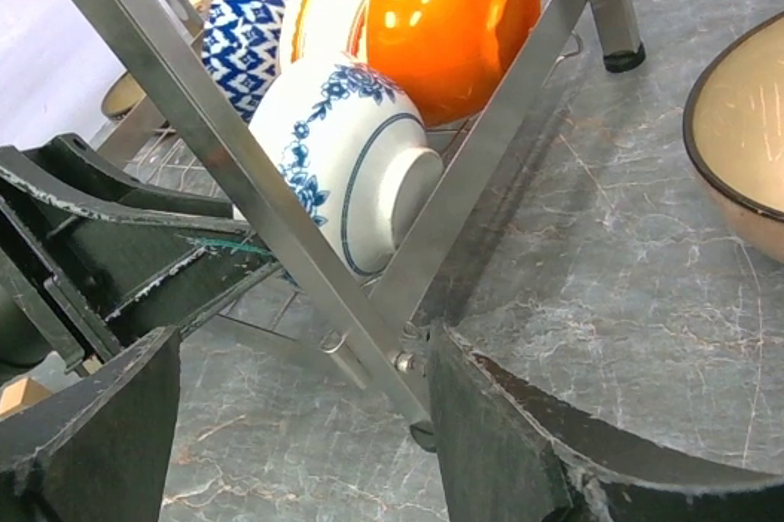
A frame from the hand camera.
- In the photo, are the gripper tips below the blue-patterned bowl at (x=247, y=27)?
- Yes.
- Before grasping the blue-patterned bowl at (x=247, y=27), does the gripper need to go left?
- Yes
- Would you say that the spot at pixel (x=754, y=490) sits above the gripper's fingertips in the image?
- No.
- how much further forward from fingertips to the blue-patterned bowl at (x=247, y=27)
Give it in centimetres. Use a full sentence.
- The blue-patterned bowl at (x=247, y=27) lies ahead of the gripper tips, along the gripper axis, by 29.5 centimetres.
